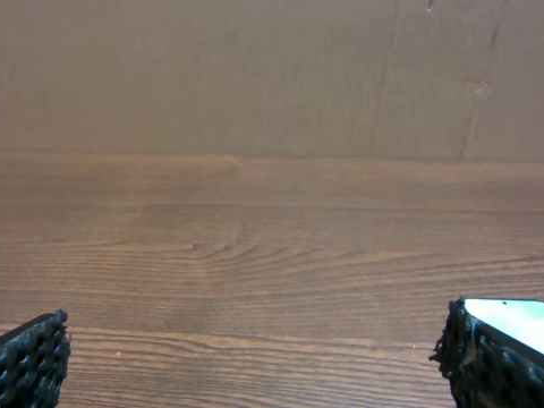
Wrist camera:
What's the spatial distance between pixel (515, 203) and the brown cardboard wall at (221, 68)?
Around 0.445 meters.
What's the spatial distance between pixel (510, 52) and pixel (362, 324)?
Around 0.475 meters.
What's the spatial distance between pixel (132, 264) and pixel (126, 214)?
Around 0.102 meters.
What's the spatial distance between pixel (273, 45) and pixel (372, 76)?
Around 0.154 meters.
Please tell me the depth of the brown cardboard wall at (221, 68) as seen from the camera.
Its depth is about 0.552 meters.
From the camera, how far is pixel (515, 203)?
Its depth is about 0.503 meters.
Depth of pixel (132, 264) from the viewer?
Roughly 0.368 meters.
